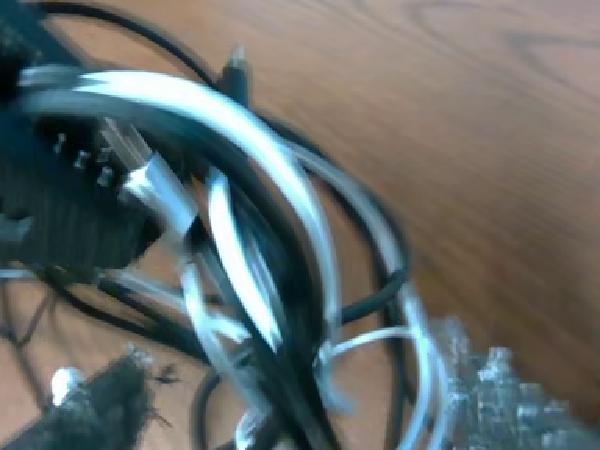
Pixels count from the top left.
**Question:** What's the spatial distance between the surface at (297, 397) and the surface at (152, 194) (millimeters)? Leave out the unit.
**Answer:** 43

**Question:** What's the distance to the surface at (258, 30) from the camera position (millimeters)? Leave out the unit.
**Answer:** 535

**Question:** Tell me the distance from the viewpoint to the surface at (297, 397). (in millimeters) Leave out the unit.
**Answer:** 89

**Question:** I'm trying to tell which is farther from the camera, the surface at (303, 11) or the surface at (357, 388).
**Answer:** surface at (303, 11)

